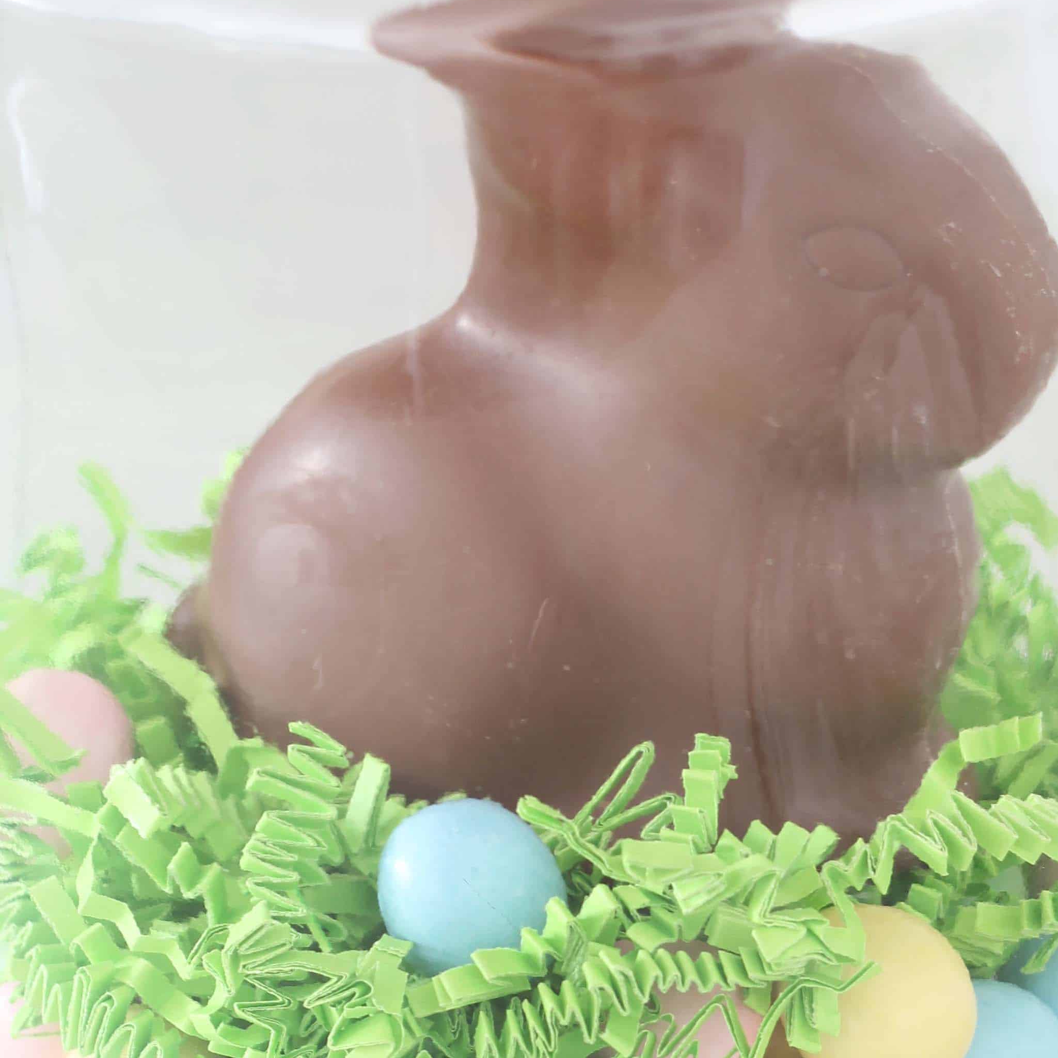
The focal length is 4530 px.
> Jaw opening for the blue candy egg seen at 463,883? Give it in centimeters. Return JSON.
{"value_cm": 2.1}
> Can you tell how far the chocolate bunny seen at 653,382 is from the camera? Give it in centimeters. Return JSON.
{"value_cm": 54.4}
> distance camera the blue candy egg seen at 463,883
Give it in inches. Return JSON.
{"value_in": 21.2}
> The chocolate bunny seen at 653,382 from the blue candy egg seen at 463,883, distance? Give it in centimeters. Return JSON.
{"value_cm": 6.4}
